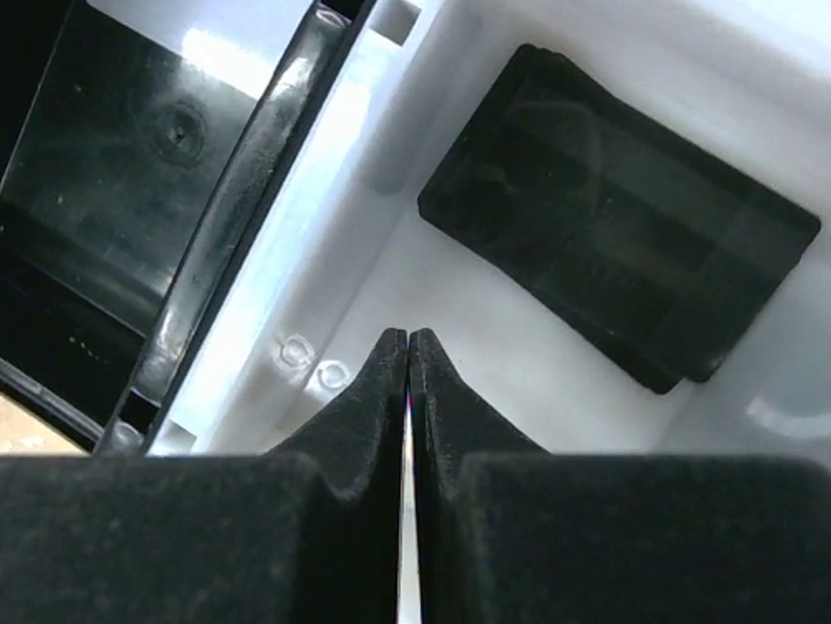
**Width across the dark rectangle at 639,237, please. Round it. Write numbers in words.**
Six centimetres.

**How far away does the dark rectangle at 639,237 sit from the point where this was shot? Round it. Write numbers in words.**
Eighteen centimetres.

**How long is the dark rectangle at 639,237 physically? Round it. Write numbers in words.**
Nine centimetres.

